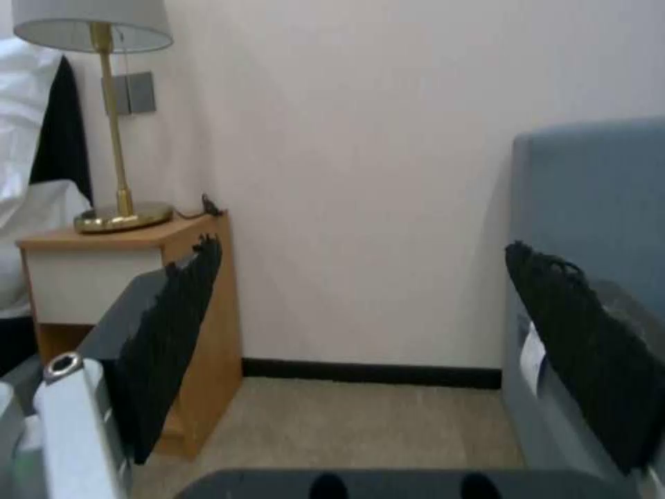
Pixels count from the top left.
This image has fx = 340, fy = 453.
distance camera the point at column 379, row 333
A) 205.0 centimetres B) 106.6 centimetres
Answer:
B
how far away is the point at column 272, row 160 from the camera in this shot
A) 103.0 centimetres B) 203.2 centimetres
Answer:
A
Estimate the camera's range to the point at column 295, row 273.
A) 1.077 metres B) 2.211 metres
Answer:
A
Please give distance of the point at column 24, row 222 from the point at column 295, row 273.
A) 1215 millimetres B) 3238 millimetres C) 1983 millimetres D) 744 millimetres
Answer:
D
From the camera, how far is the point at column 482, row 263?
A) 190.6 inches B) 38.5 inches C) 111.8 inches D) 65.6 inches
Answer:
B
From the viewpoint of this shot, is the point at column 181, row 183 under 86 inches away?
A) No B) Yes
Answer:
B
